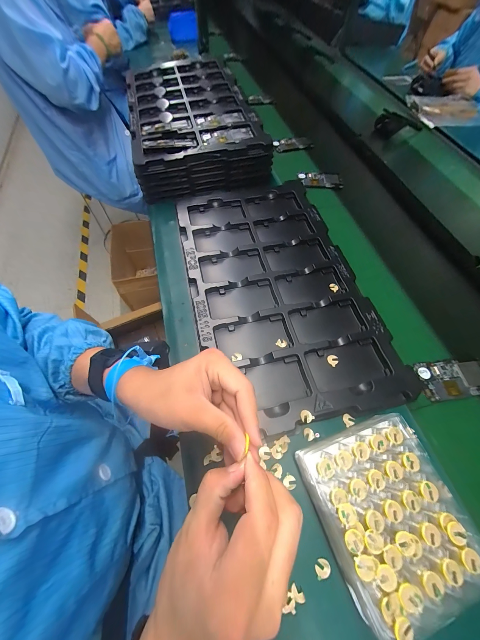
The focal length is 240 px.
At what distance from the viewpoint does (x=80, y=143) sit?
84.7cm

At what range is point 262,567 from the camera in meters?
0.14

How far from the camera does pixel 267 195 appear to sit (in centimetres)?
60.2

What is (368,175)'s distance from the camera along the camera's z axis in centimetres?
72.2

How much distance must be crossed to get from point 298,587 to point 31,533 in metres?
0.29

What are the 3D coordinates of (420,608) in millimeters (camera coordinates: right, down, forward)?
(176, 280, 229)

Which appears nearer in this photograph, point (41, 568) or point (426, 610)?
point (41, 568)

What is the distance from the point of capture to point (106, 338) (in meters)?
0.34

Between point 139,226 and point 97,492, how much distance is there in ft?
3.69

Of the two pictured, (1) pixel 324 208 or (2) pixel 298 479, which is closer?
(2) pixel 298 479

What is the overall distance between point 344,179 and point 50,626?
1.00 metres

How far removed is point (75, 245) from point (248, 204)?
1316 millimetres

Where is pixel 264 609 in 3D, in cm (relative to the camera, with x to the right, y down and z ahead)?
(1.4, 16.9, 13.7)

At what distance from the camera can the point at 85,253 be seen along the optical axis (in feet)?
4.53

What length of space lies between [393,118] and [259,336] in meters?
0.96

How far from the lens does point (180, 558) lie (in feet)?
0.56

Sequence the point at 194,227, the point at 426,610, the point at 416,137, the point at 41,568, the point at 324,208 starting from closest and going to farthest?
the point at 41,568, the point at 426,610, the point at 194,227, the point at 324,208, the point at 416,137

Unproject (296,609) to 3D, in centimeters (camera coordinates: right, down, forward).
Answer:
(6.5, 33.2, 27.0)

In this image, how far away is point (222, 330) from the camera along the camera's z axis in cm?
42.4

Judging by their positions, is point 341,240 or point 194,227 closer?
point 194,227

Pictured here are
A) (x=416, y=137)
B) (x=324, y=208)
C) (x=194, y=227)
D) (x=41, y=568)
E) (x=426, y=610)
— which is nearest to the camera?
(x=41, y=568)

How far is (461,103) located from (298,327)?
1.30 m

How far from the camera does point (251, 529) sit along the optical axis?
153 mm
